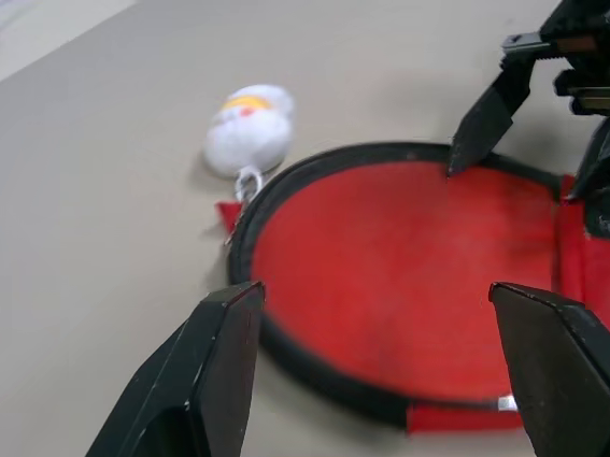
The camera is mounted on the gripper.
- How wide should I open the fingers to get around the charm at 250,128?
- 2.0 inches
